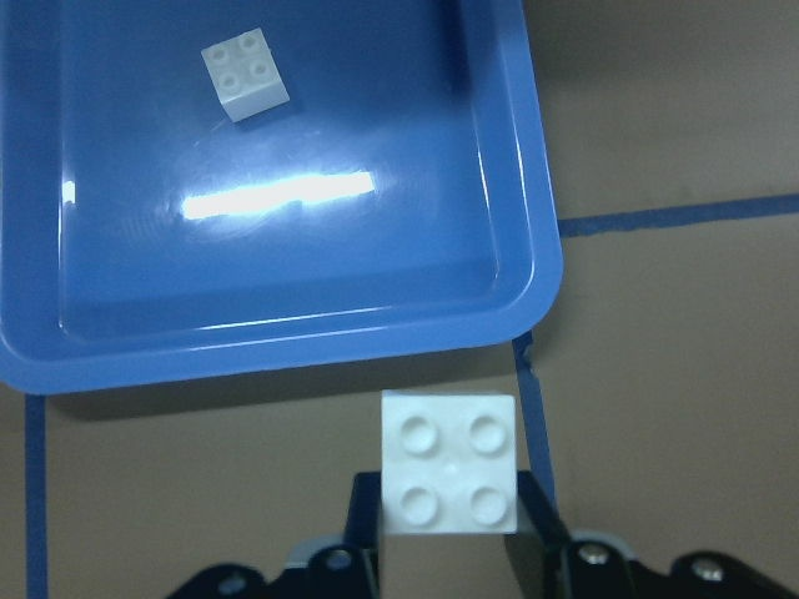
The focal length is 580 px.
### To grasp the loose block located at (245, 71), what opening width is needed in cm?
3.1cm.

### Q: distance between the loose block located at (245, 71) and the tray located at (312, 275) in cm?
10.4cm.

